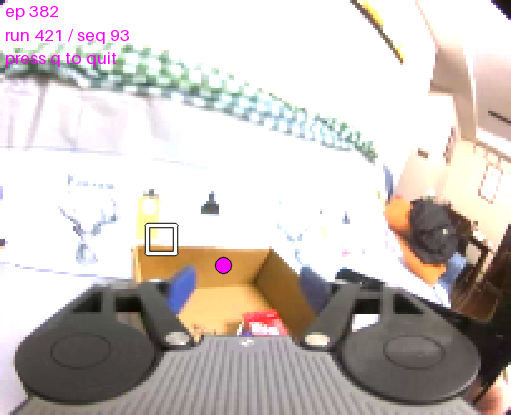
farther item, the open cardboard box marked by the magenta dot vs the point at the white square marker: point at the white square marker
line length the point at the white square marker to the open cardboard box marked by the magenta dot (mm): 209
